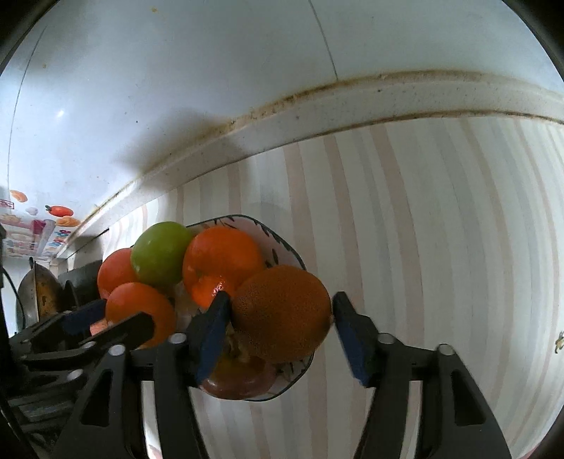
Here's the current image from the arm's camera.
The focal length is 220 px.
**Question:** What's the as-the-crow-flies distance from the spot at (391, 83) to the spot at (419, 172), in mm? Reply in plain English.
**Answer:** The vector from the spot at (391, 83) to the spot at (419, 172) has a length of 75 mm.

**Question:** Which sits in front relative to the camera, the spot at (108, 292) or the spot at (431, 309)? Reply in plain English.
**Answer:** Of the spot at (108, 292) and the spot at (431, 309), the lower depth value goes to the spot at (431, 309).

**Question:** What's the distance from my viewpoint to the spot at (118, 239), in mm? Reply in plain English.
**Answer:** The z-distance from the camera to the spot at (118, 239) is 292 mm.

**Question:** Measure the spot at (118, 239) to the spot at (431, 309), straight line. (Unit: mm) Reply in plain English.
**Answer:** The distance of the spot at (118, 239) from the spot at (431, 309) is about 421 mm.

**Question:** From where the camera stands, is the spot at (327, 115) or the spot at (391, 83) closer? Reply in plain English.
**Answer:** Between the spot at (391, 83) and the spot at (327, 115), the nearer to the camera turns out to be the spot at (391, 83).

